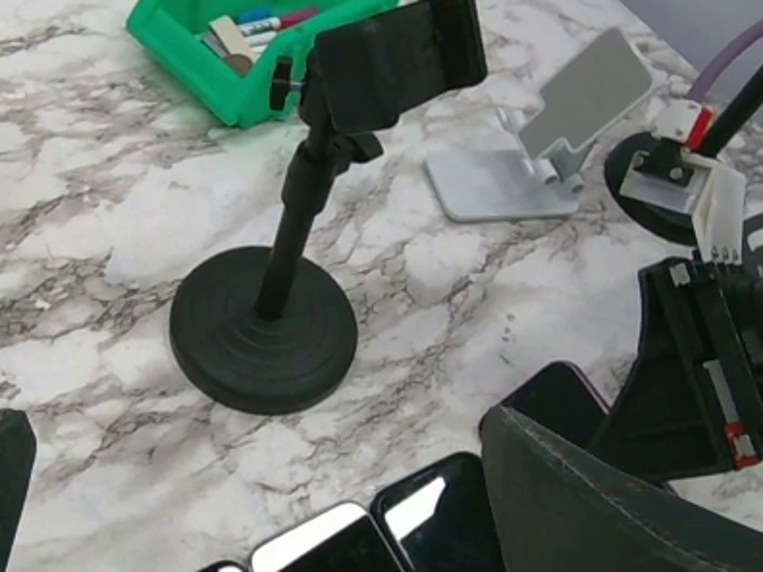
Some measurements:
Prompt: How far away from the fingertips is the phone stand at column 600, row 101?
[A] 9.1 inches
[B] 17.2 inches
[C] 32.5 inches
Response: [B]

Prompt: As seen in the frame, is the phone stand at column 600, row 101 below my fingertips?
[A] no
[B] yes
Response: [A]

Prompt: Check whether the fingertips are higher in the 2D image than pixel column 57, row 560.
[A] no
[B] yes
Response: [B]

